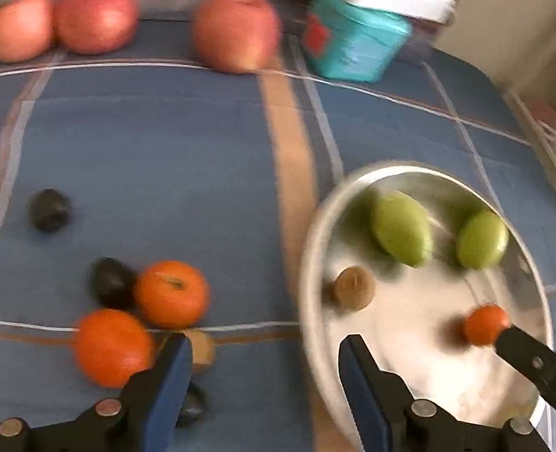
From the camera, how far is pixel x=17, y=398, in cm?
Depth: 12.8 cm.

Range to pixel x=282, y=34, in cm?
That's 33.4 cm.

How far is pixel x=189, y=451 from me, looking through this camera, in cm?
I'd say 14.6 cm.

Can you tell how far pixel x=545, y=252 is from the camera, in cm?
Around 30.8 cm.

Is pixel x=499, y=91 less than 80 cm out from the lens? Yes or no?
yes

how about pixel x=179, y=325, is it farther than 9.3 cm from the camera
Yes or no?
yes

